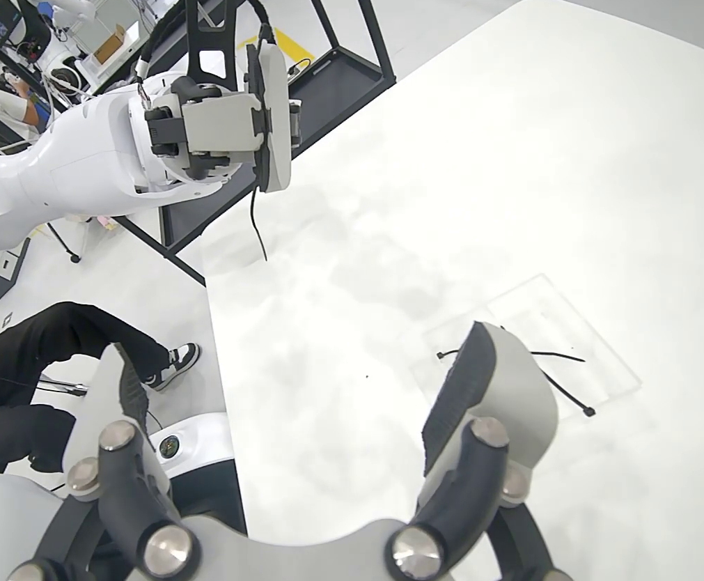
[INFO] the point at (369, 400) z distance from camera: 29.3cm
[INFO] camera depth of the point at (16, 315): 202.3cm
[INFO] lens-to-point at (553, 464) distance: 22.6cm
